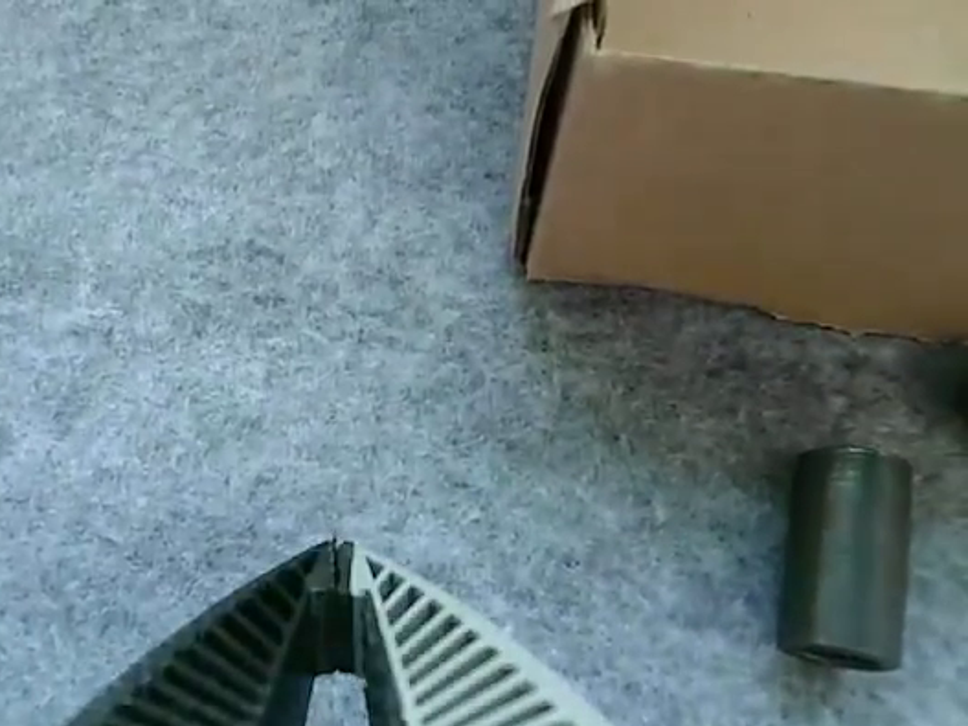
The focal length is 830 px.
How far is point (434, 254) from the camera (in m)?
0.166
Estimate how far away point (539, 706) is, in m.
0.090
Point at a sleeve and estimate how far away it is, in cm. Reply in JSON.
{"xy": [847, 550], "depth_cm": 12.9}
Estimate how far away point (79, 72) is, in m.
0.187
